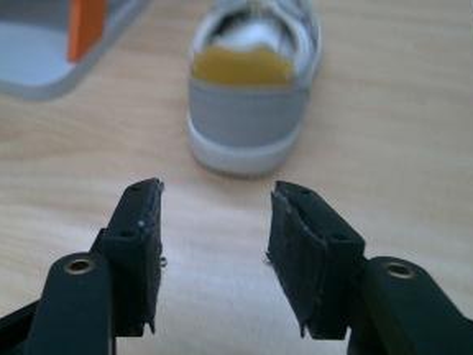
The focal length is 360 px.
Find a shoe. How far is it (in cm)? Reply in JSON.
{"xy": [258, 43], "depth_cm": 15.7}
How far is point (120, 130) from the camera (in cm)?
22.0
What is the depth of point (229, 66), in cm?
15.3
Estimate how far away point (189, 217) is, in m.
0.180
